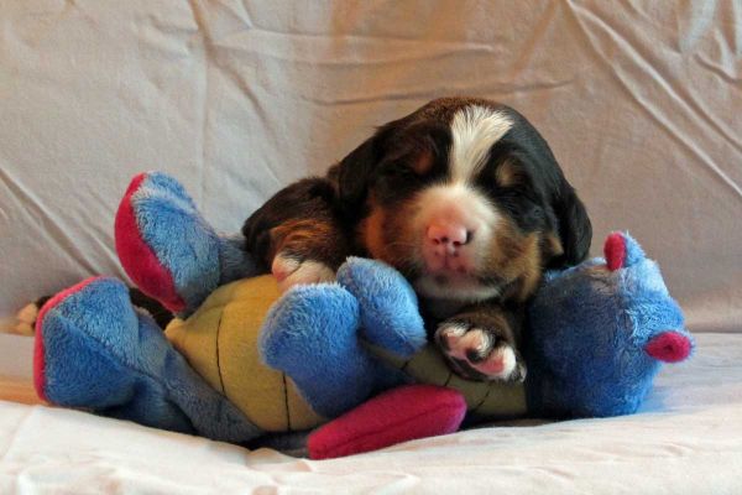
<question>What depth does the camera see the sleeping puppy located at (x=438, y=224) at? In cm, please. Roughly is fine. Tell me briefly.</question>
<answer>58cm.</answer>
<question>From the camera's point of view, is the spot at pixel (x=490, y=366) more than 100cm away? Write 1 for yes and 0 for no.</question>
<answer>0</answer>
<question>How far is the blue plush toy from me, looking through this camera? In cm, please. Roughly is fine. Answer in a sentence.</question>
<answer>I'd say 56cm.</answer>
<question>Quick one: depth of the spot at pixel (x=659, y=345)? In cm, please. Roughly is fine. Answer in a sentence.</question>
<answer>Its depth is about 58cm.</answer>
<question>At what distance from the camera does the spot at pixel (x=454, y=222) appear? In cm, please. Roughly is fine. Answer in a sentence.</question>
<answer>The depth is 58cm.</answer>
